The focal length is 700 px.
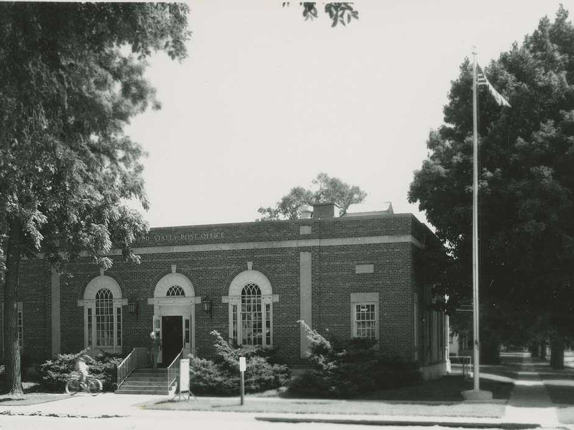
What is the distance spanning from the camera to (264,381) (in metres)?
22.7

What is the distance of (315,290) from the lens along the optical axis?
24649 mm

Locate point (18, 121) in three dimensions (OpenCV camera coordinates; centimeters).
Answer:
(-487, -170, 1254)

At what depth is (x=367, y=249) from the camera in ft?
79.9

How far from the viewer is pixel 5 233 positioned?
22.4 metres

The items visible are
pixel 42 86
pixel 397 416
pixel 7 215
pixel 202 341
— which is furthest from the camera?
pixel 202 341

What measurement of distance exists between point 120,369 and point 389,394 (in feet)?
30.8

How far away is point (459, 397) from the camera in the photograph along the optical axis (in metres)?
21.1

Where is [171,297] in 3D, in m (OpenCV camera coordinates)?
(-4.41, 3.13, 26.52)

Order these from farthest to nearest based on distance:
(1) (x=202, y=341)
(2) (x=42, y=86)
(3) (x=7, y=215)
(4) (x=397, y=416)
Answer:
(1) (x=202, y=341)
(3) (x=7, y=215)
(4) (x=397, y=416)
(2) (x=42, y=86)

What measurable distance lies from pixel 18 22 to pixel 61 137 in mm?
2480

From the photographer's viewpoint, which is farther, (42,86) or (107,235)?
(107,235)

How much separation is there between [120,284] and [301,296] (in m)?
7.47

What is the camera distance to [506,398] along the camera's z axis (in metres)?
21.8

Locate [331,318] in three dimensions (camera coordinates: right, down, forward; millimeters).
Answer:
(1547, 3626, 24524)

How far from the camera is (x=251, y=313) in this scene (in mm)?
25364

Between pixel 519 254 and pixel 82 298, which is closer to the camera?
pixel 519 254

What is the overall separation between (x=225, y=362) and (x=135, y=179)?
6992 mm

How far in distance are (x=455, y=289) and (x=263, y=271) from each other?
6981 millimetres

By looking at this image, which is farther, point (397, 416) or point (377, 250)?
point (377, 250)

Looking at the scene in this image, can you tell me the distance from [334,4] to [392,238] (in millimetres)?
14493

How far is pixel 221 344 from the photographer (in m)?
23.8

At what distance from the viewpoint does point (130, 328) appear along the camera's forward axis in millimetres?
26897
